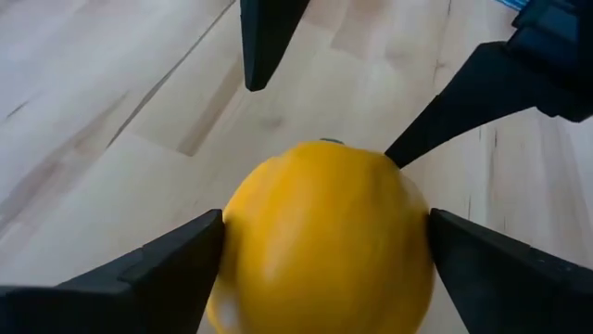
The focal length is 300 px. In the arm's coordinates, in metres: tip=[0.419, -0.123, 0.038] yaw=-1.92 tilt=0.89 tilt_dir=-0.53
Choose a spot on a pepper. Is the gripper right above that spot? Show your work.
Pepper: pixel (323, 231)
Spot straight below the gripper: (326, 222)
Error right in the image ≈ -0.009 m
Error up in the image ≈ -0.012 m
Image right, in the arm's axes = (cos(yaw), sin(yaw)) = (cos(-1.92), sin(-1.92)) = (-0.342, -0.940)
Image up, in the arm's axes = (-sin(yaw), cos(yaw)) = (0.940, -0.342)
Move = error right * image right + error up * image up = -0.009 * (-0.342, -0.940) + (-0.012) * (0.940, -0.342) = (-0.008, 0.013) m
Goal = tip + move = (0.419, -0.123) + (-0.008, 0.013) = (0.411, -0.110) m
Distance to move = sqrt((-0.008)^2 + 0.013^2) = 0.015 m
Lined up (within 0.02 m)? 0.015 < 0.02, so yes
